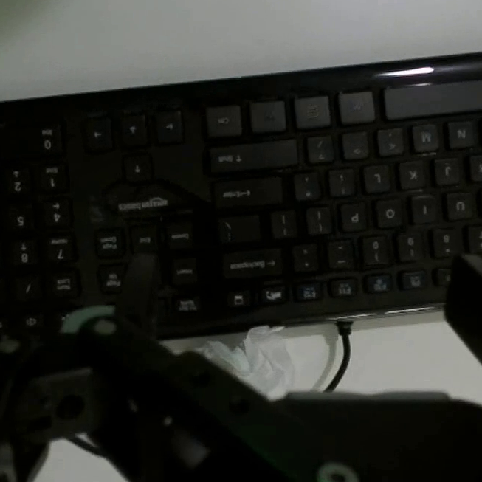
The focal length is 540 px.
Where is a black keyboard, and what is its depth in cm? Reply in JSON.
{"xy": [306, 184], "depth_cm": 29.0}
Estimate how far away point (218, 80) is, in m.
0.294
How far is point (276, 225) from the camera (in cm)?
29.0
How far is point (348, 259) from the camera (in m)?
0.289
